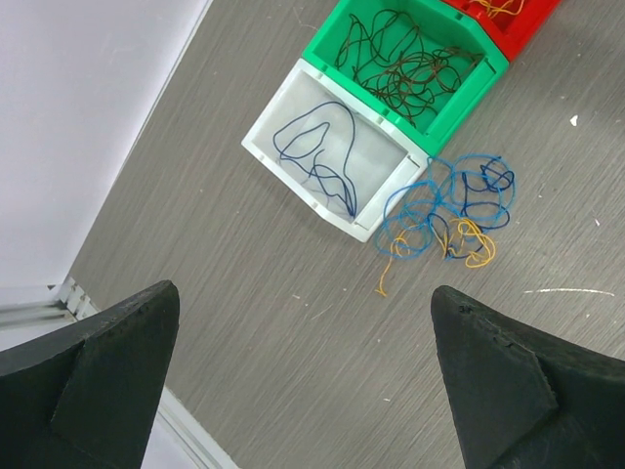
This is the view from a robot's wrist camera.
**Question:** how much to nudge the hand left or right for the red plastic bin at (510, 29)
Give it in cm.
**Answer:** 20.1 to the right

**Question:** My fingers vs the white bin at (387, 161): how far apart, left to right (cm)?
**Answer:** 9.5 to the right

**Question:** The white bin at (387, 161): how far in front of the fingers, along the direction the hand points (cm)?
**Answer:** 31.3

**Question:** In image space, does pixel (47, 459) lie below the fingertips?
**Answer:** yes

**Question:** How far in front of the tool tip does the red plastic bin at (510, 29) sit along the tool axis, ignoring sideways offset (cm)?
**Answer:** 34.2

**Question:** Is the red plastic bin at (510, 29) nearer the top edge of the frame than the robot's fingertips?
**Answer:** yes

